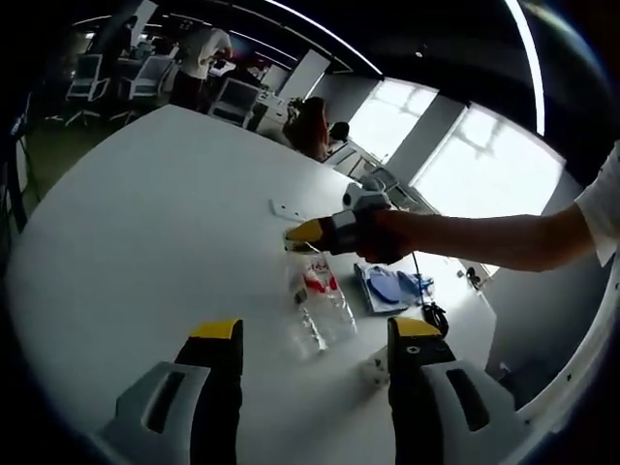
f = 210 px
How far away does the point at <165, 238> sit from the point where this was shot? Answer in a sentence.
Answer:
The depth of the point at <165, 238> is 8.4 in.
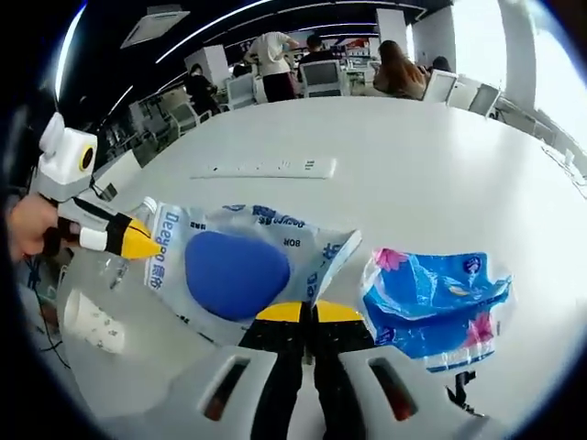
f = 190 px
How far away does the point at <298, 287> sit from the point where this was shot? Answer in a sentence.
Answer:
The depth of the point at <298, 287> is 5.2 in.
